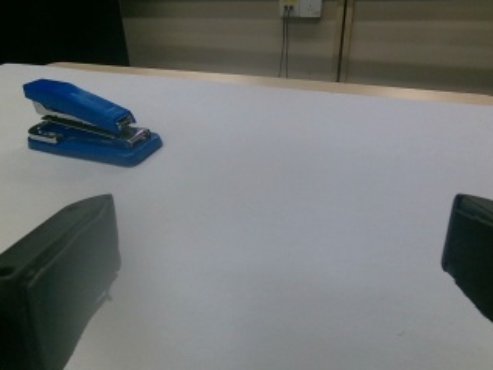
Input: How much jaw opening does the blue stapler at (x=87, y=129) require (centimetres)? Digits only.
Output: 5.8
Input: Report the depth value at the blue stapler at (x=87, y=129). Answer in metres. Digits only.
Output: 0.304
